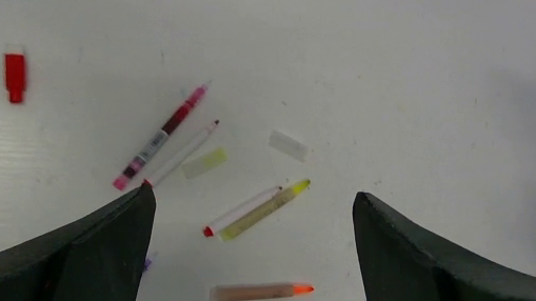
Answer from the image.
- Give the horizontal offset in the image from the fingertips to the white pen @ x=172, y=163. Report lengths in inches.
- Estimate: 3 inches left.
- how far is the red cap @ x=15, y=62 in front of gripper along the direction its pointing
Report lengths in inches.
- Roughly 6 inches.
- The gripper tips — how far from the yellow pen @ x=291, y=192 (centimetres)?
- That's about 26 centimetres.
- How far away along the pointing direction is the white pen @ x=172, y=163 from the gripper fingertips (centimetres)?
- Roughly 13 centimetres ahead of the tips.
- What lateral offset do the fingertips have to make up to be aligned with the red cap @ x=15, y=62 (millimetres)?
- I'd say 179 millimetres left.
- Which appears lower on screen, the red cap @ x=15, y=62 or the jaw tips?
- In the picture, the jaw tips appear lower than the red cap @ x=15, y=62.
